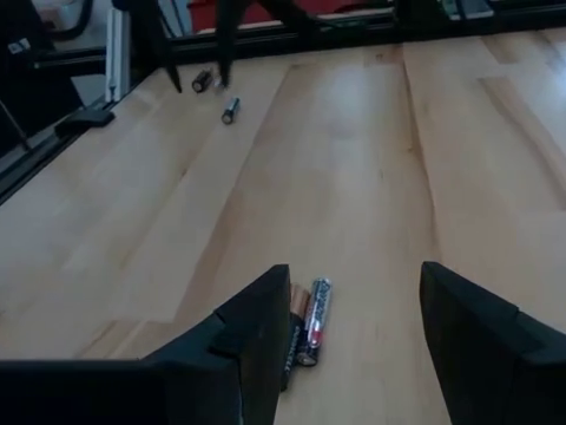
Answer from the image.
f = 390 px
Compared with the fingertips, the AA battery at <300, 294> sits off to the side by 0.017 meters left.
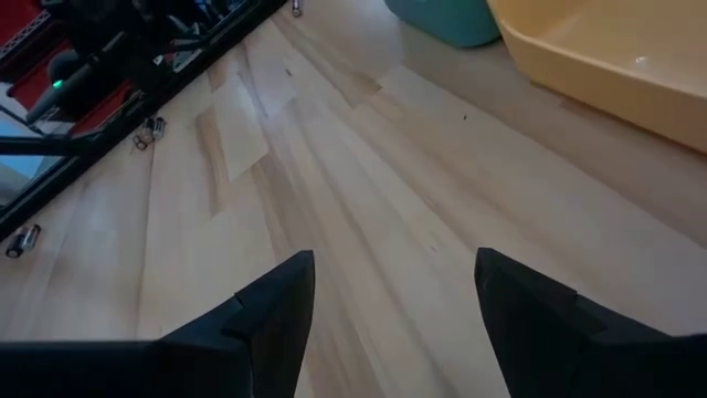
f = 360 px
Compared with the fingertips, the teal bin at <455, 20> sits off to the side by 0.047 meters right.
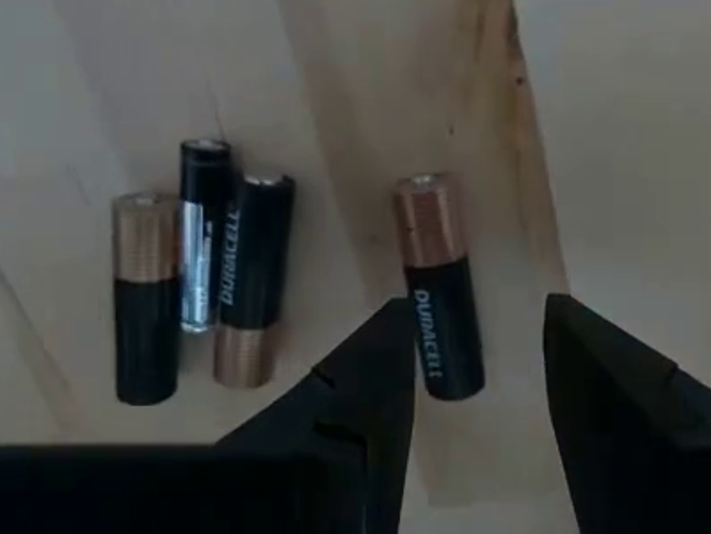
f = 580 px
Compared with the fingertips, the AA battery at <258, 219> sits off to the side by 0.044 meters left.
